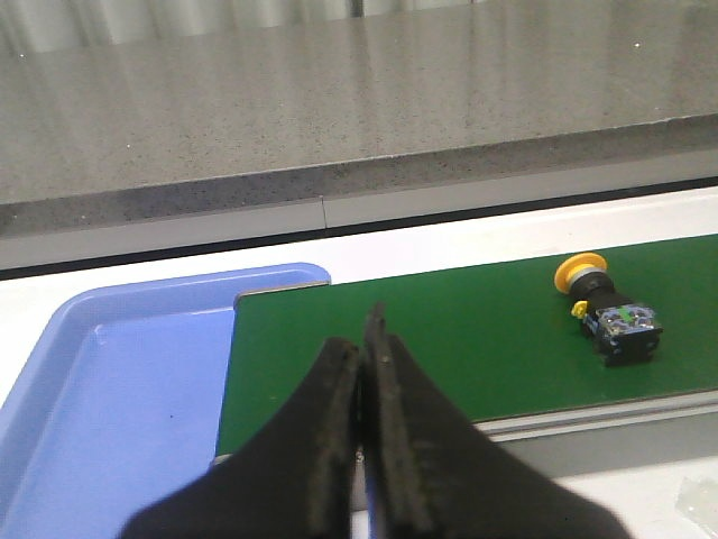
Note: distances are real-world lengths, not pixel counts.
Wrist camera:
A straight line from point (668, 192) to point (246, 493) would be 70.1 cm long.
Between point (246, 493) and point (43, 39), the one lying at greater depth is point (43, 39).
The picture puts point (528, 279) at a depth of 43.8 cm.
Between point (502, 393) and point (219, 256), the nearer to the camera turns out to be point (502, 393).
The 3D distance between point (502, 393) and point (528, 279) comes to 11.8 cm.
The estimated depth of point (668, 192) from the camera is 65.0 cm.
Between point (168, 355) and point (43, 39), the distance is 90.2 cm.
In this image, the depth of point (168, 355) is roughly 50.0 cm.
